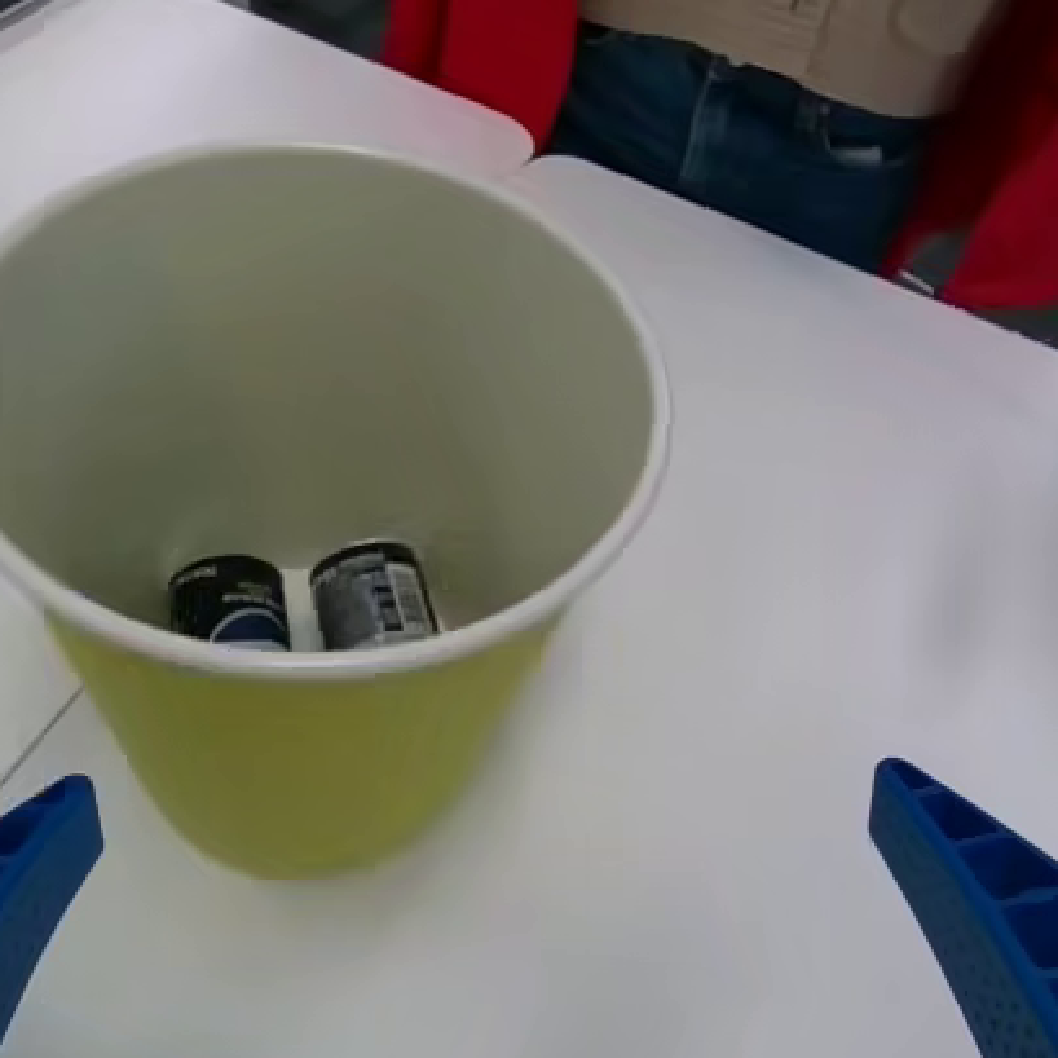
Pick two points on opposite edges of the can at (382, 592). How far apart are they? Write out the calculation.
Physical size ≈ 5.0 cm
Opposite edges: (315, 609), (423, 582)
Apparent size = √((423 − 315)² + (609 − 582)²) = 111 px
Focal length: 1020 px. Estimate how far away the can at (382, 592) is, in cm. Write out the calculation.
Depth = focal length × physical size / apparent size = 1020 × 5.0 / 111 = 45.9 cm
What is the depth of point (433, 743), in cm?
30.9
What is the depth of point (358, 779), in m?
0.312
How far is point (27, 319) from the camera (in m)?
0.308
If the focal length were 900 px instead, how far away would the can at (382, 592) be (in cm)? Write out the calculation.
Depth = focal length × physical size / apparent size = 900 × 5.0 / 111 = 40.5 cm
